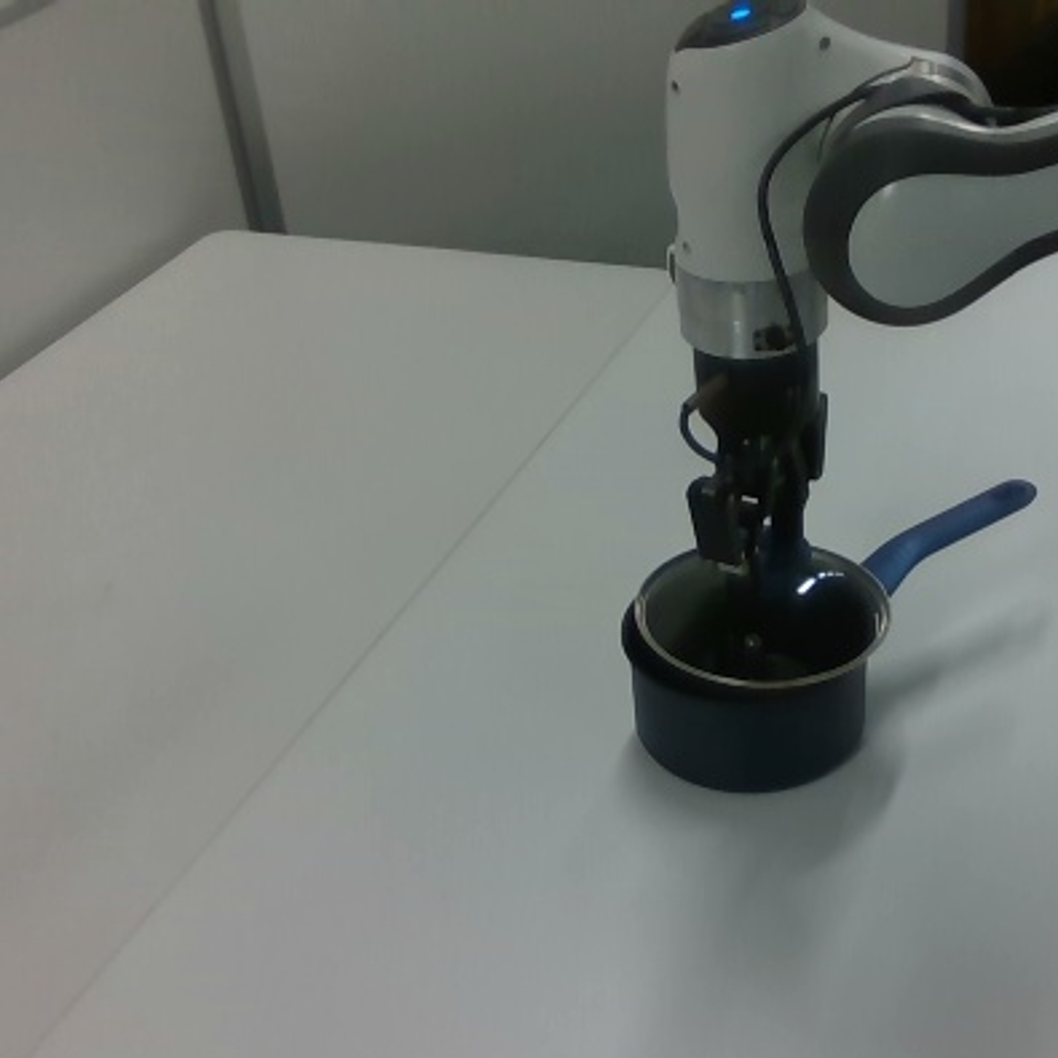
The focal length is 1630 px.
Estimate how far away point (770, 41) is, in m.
0.825
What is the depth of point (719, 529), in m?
0.975
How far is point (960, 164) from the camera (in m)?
0.770
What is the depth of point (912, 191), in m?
0.770
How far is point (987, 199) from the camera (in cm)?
77.3
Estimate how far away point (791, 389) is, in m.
0.948
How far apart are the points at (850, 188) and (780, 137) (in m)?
0.085
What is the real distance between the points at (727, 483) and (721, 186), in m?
0.183
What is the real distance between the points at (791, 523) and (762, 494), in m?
0.079
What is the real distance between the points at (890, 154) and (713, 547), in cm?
29.4
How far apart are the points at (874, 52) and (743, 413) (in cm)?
21.1
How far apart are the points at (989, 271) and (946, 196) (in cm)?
4.7
